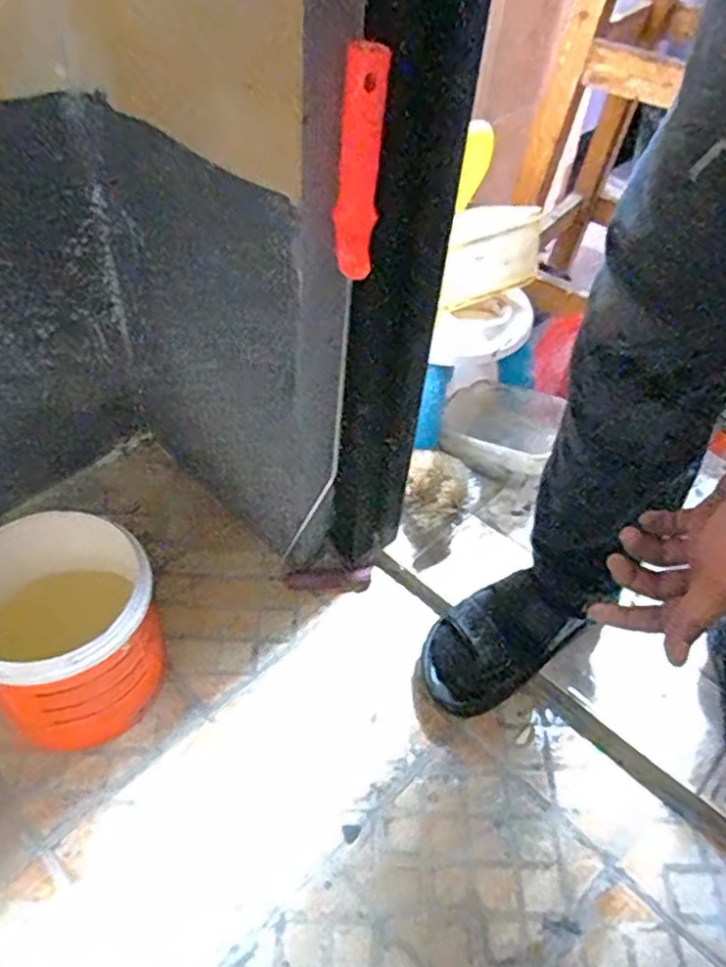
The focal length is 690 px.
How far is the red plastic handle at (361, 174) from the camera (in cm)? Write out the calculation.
Edges: (370, 40), (349, 280)
True size ≈ 18.0 cm
Apparent size = √((370 − 349)² + (280 − 40)²) = 241 px
Distance = focal length × true size ÷ apparent size = 690 × 18.0 ÷ 241 = 51.5 cm
